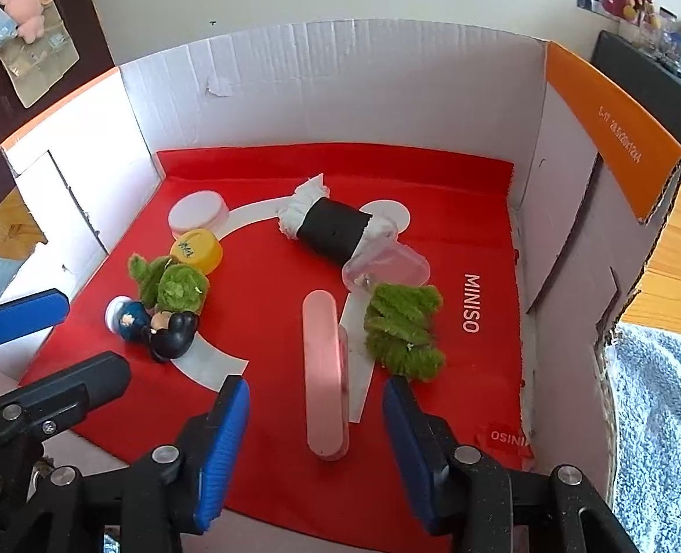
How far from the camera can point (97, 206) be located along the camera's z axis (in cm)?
19.9

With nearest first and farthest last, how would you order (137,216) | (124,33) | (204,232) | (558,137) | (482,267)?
1. (558,137)
2. (482,267)
3. (204,232)
4. (137,216)
5. (124,33)

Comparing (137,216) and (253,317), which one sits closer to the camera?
(253,317)

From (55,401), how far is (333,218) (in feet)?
0.486

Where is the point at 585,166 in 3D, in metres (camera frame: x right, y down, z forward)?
(0.091, -0.041, 0.105)

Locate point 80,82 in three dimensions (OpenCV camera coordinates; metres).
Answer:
(-1.033, -0.824, 1.016)

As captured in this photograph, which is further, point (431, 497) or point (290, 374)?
point (290, 374)

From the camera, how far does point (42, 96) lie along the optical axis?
843 mm

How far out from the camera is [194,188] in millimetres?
246

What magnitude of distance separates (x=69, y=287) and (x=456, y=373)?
230 mm

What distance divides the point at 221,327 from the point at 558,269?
156 mm

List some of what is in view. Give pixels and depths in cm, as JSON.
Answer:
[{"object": "red liner", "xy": [270, 284], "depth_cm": 18.0}, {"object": "figurine", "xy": [154, 324], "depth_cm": 14.3}, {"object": "pink oblong case", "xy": [325, 371], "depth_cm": 12.0}]

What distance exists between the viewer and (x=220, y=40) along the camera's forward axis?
175mm

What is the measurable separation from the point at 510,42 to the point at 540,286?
0.122 m

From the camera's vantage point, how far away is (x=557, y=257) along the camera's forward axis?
0.131 m

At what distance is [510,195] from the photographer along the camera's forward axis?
0.199 meters

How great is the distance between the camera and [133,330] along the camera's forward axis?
149mm

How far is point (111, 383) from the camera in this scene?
0.102 meters
